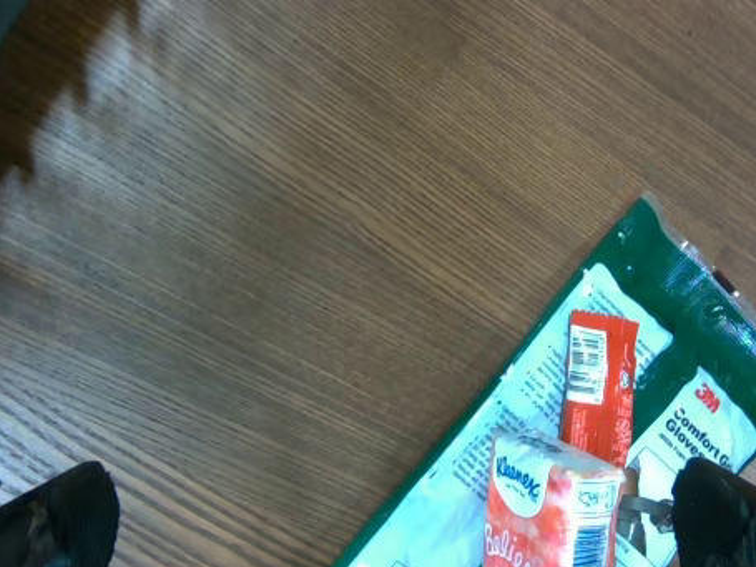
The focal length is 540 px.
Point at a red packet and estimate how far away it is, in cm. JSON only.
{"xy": [602, 363], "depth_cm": 23.3}
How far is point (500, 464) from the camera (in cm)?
21.4
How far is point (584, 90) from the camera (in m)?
0.255
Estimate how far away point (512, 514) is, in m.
0.206
